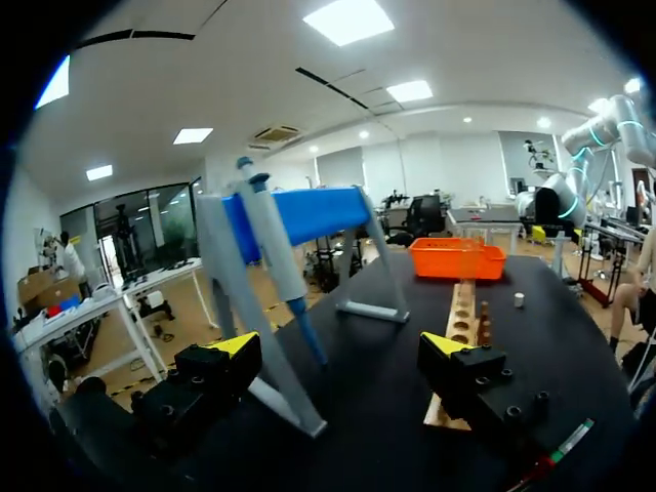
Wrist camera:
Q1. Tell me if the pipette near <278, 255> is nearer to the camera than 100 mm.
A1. no

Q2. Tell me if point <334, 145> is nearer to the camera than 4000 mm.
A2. no

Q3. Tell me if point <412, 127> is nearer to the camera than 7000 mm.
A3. yes

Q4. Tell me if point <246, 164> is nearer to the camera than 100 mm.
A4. no

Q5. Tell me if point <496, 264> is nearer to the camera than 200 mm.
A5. no

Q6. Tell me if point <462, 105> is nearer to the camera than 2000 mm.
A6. no

